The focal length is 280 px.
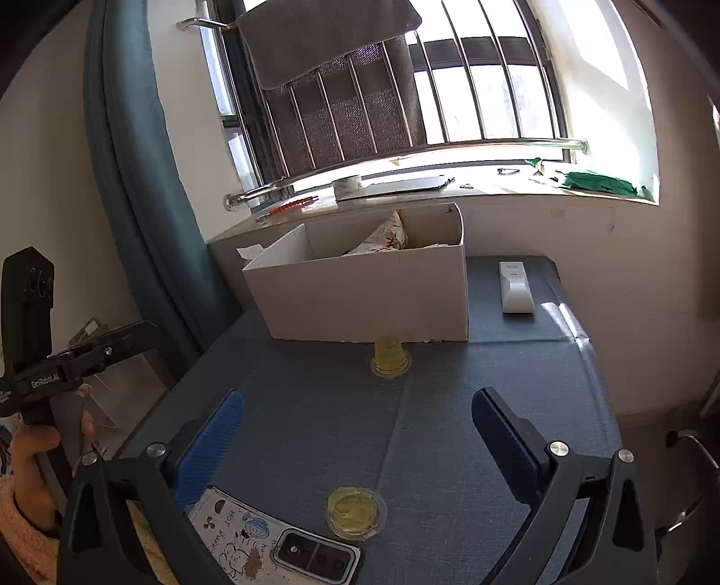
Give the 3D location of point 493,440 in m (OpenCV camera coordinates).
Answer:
(0.049, 0.046, 0.082)

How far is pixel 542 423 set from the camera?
0.622 feet

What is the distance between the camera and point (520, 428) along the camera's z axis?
0.235 feet

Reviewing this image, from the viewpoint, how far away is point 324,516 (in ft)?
0.58

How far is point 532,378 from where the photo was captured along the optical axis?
9.20 inches

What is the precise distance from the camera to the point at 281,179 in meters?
1.03

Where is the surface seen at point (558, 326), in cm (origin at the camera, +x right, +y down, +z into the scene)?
(25.3, 2.0, 27.7)

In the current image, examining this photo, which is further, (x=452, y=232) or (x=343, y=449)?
(x=452, y=232)

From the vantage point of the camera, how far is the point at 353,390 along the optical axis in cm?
29.2

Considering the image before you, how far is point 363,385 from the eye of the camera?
0.29 m

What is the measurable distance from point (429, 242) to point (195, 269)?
60.9cm

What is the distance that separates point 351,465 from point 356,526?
2.33 inches

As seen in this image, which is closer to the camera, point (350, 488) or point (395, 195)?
point (350, 488)

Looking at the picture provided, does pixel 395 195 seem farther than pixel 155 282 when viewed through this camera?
No

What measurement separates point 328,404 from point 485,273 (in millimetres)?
333

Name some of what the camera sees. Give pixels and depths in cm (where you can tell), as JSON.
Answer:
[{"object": "white remote", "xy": [515, 286], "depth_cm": 32.8}, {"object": "teal curtain", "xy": [135, 180], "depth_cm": 49.7}, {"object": "cartoon case", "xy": [275, 545]}, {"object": "red-and-white packet", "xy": [383, 236], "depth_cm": 40.4}, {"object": "white cardboard box", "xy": [369, 297], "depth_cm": 31.5}]

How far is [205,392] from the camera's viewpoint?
13.43 inches

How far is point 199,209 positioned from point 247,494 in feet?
2.77
